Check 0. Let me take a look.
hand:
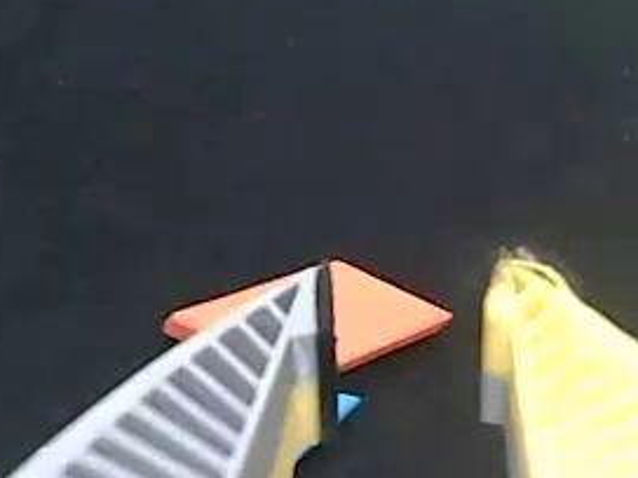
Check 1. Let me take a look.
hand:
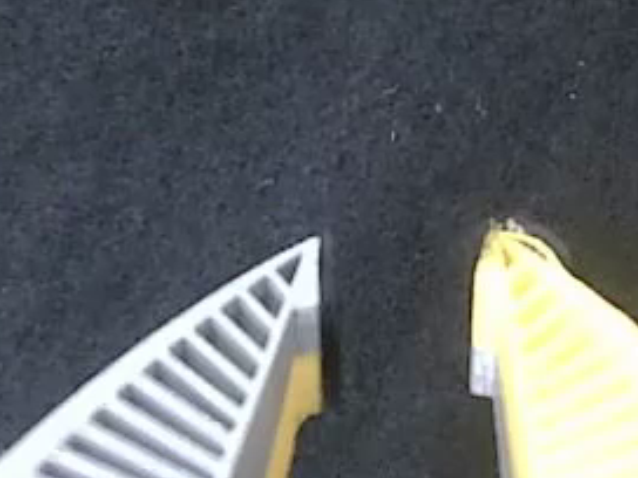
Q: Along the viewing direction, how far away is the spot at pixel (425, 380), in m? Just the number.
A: 0.158
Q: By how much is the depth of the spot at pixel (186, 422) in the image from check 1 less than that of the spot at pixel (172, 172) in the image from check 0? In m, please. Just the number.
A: 0.166
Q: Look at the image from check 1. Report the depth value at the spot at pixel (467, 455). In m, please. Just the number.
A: 0.156
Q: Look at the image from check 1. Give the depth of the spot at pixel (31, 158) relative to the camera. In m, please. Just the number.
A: 0.169
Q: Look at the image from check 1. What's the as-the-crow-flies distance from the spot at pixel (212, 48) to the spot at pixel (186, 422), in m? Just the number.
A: 0.081
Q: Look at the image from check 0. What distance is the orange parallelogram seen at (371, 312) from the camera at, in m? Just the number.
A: 0.264
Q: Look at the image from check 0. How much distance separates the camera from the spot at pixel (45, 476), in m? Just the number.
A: 0.095
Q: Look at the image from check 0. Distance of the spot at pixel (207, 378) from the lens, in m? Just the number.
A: 0.108
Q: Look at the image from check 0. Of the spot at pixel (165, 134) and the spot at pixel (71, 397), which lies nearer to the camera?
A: spot at pixel (71, 397)
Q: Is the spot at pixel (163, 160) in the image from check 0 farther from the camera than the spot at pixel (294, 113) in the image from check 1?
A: Yes.
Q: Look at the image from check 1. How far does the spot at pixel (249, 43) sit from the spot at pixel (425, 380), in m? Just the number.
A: 0.059
